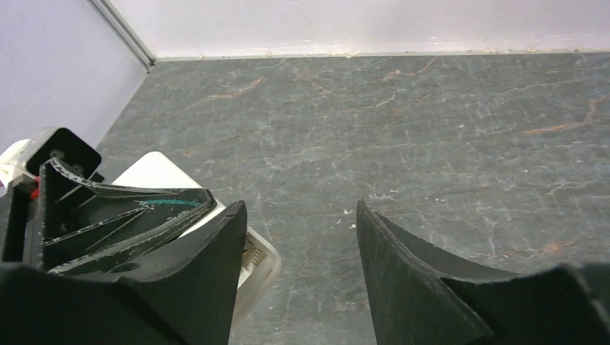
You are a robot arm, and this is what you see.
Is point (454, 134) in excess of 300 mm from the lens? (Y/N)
Y.

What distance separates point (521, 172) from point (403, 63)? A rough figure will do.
280 mm.

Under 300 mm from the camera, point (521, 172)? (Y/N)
N.

